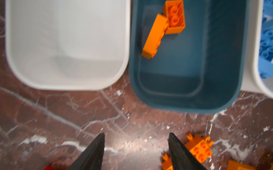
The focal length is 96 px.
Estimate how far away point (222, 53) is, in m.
0.169
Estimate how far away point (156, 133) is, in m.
0.202
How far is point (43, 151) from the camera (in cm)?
19.3
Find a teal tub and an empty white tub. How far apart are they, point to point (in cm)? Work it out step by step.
Teal tub: at (184, 108), depth ~ 13.6 cm
Empty white tub: at (74, 87), depth ~ 13.1 cm
Difference in the image plane ~ 15.6 cm
Depth difference = 13.6 - 13.1 = 0.5 cm
Distance = sqrt(difference in the image plane**2 + depth difference**2) = sqrt(15.6**2 + 0.5**2) = 15.6 cm
